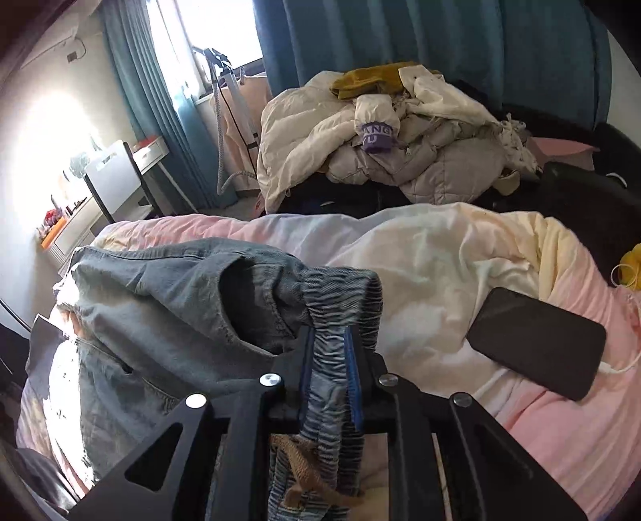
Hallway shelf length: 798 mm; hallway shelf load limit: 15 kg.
### I need the actual distance from pixel [386, 257] to the desk at pixel [151, 155], not the on-screen one. Report lengths in centimeters. Roughly is fine.
181 centimetres

### closest to cam between pixel [395, 298] and the desk at pixel [151, 155]?
Pixel [395, 298]

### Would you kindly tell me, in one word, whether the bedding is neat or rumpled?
Rumpled

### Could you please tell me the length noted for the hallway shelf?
The hallway shelf's length is noted as 798 mm.

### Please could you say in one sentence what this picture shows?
It shows a gripper held over a messy bed in a bedroom, with denim clothing and a phone on the covers and a pile of clothes behind.

### Need depth of pixel [157, 143] from the camera. Report lengths in centimeters. Roughly is fine.
128 centimetres

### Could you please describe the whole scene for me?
A two-jawed gripper reaches over a bed with rumpled pastel bedding, where a pair of blue denim jeans and a dark phone are lying. Beyond the bed is a heap of pale clothing, with blue-green curtains behind it. A desk and a chair stand near a bright window on the left.

